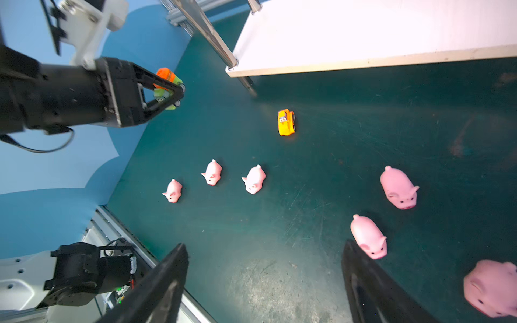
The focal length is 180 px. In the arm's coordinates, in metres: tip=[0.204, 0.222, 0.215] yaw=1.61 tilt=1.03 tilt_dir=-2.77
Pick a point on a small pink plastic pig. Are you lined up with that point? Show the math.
Small pink plastic pig: at (370, 239)
Where the gripper would land if lowered vertically: (327, 250)
Offset right in the picture ≈ 0.056 m
Offset up in the picture ≈ 0.011 m
Picture right, in the arm's axes = (cos(yaw), sin(yaw)) = (cos(1.61), sin(1.61)) = (-0.039, 0.999)
Picture up, in the arm's axes = (-sin(yaw), cos(yaw)) = (-0.999, -0.039)
Move = offset right * picture right + offset up * picture up = 0.056 * (-0.039, 0.999) + 0.011 * (-0.999, -0.039) = (-0.013, 0.056) m
New position = tip + move = (0.204, 0.222) + (-0.013, 0.056) = (0.191, 0.278) m
Distance to move = sqrt((-0.013)^2 + 0.056^2) = 0.057 m
Lined up (within 0.02 m)? 0.057 >= 0.02, so no
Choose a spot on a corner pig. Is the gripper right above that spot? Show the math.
Corner pig: at (212, 174)
Where the gripper would land if lowered vertically: (327, 250)
Offset right in the picture ≈ -0.206 m
Offset up in the picture ≈ 0.136 m
Picture right, in the arm's axes = (cos(yaw), sin(yaw)) = (cos(1.61), sin(1.61)) = (-0.039, 0.999)
Picture up, in the arm's axes = (-sin(yaw), cos(yaw)) = (-0.999, -0.039)
Move = offset right * picture right + offset up * picture up = -0.206 * (-0.039, 0.999) + 0.136 * (-0.999, -0.039) = (-0.128, -0.211) m
New position = tip + move = (0.204, 0.222) + (-0.128, -0.211) = (0.076, 0.011) m
Distance to move = sqrt((-0.128)^2 + (-0.211)^2) = 0.247 m
Lined up (within 0.02 m)? 0.247 >= 0.02, so no
